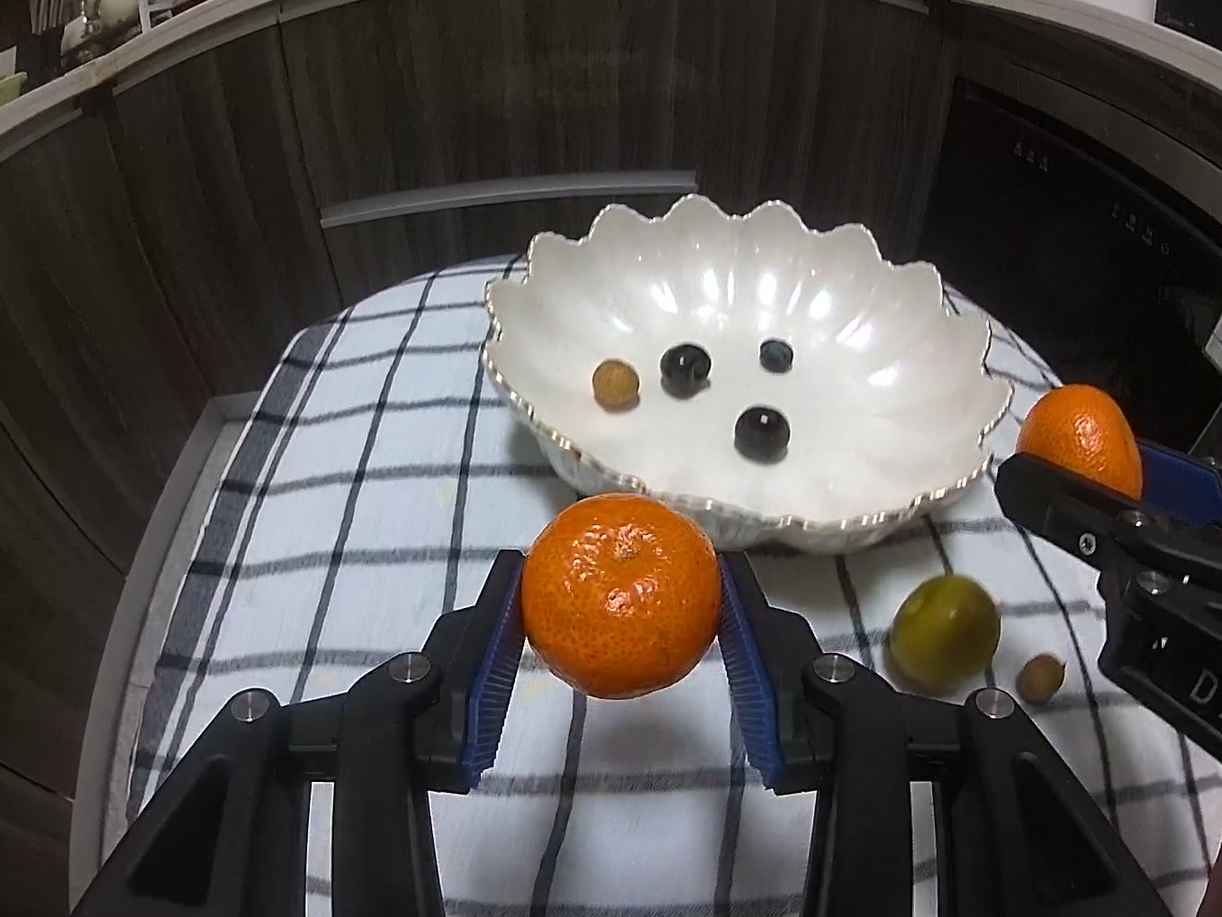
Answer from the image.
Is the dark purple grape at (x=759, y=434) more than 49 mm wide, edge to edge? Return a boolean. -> False
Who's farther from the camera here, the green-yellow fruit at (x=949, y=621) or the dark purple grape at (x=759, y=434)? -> The dark purple grape
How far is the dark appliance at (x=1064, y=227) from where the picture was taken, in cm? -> 48 cm
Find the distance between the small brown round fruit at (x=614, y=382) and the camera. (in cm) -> 29 cm
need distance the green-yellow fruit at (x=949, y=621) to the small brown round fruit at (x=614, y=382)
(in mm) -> 200 mm
